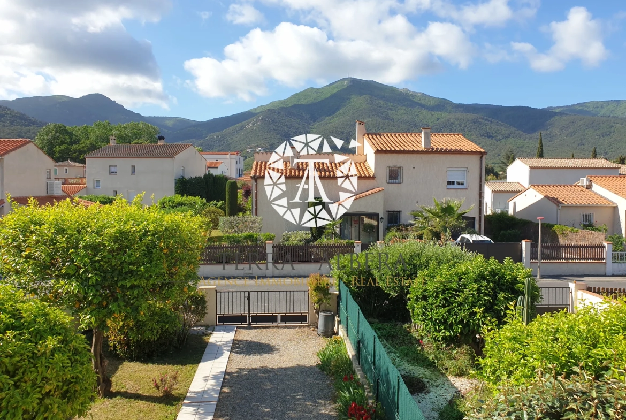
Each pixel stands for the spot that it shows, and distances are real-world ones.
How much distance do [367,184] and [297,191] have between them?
4.51 meters

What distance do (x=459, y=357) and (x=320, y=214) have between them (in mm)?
16586

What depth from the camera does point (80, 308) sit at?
21.5 feet

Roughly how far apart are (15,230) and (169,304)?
135 inches

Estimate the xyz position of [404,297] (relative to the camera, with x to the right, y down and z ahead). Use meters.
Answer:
(2.76, 2.63, 12.19)

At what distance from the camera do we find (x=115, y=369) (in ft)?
30.0

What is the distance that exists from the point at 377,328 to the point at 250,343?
355cm

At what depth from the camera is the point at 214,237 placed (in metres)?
21.5

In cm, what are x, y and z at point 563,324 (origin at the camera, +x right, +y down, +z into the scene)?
(302, 138, 488)

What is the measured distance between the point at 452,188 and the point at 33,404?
82.6 ft

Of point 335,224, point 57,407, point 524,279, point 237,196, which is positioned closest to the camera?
point 57,407

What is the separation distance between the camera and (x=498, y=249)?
19.8 metres

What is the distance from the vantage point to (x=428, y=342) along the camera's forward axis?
32.5ft

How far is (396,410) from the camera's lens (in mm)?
5930

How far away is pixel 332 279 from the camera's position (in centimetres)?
1816

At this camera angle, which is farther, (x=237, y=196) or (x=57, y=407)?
(x=237, y=196)

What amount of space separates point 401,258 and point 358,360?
389cm

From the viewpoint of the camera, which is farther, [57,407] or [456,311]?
[456,311]

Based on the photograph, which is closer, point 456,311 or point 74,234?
point 74,234

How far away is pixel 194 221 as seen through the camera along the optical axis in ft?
27.5

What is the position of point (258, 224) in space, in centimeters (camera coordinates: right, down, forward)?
(-319, 84, 2362)

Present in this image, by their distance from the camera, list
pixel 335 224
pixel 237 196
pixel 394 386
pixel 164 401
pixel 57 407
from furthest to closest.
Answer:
pixel 237 196, pixel 335 224, pixel 164 401, pixel 394 386, pixel 57 407

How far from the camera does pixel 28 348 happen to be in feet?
13.8
